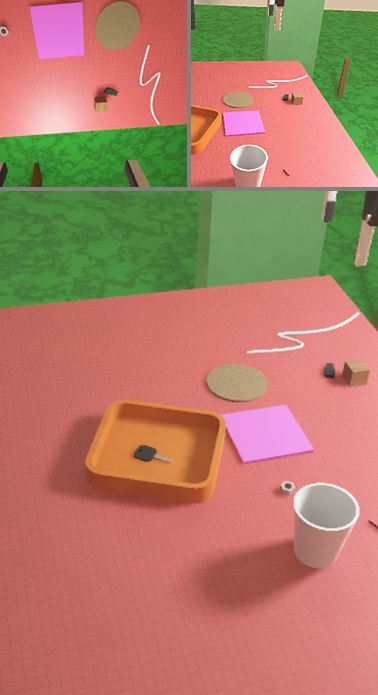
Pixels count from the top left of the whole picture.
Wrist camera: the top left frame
Question: Would you say the block at pixel (100, 104) is left or right of the gripper?
Answer: right

Question: tool tip to the tile at pixel (58, 30), in tool frame
Report lengths in m. Digits only. Count right and up and forward as positive.
Answer: (-0.013, 0.074, 0.277)

Question: Compute the distance along the gripper's forward axis from the finger tips to the plug at pixel (110, 91). Report lengths in m. Digits only.
Answer: 0.280

Question: What forward advance puts the fingertips level with the block at pixel (100, 104), in m? Digits only.
Answer: 0.258

Question: What planar move lines the claw up with the nut at pixel (2, 33), no forward motion, in m? Digits only. Positive means right and up.
Answer: (-0.129, 0.070)

Question: How far past the fingertips, in the pointing direction, is the coaster at pixel (117, 25), in m? Digits only.
Answer: 0.281

